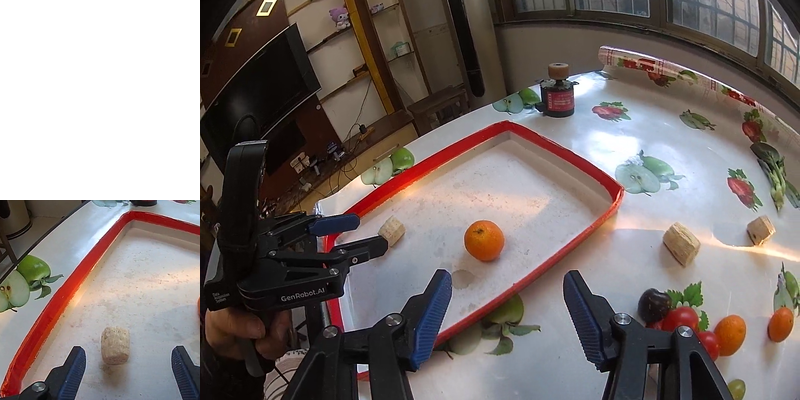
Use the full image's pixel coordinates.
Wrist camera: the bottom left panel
> Does the beige block at (115, 345) stretch wider than 1.1 cm? Reply YES or NO.
YES
